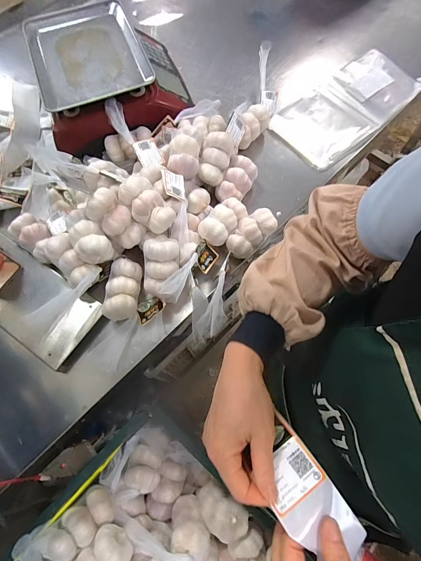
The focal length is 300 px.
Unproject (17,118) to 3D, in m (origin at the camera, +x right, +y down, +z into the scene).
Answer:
(-0.468, -0.392, 0.757)

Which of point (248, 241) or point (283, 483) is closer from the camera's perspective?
point (283, 483)

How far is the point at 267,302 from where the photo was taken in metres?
0.327

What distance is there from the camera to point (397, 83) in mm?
741

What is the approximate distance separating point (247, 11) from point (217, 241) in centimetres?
83.9

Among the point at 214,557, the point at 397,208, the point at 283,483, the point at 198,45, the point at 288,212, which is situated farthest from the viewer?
the point at 198,45

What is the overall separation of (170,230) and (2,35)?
91.0 centimetres

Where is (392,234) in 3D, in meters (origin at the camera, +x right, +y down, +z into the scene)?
(0.164, -0.041, 0.271)

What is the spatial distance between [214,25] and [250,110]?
45.7 centimetres

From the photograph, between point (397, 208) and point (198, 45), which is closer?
point (397, 208)

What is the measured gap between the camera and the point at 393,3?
93.5cm

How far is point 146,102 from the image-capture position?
0.679 m

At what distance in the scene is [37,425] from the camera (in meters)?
0.526

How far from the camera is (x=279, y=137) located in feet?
2.412

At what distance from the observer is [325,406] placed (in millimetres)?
325

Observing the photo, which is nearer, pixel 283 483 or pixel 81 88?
pixel 283 483

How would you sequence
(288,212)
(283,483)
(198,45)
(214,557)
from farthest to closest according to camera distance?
(198,45)
(288,212)
(214,557)
(283,483)

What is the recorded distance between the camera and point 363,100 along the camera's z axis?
29.08 inches

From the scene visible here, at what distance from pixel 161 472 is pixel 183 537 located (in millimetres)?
116

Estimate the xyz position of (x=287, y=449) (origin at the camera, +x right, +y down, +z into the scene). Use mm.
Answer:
(80, 176, 309)

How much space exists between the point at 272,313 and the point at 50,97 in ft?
2.148

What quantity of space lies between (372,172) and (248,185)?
127.0 cm

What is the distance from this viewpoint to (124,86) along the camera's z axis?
65.7cm
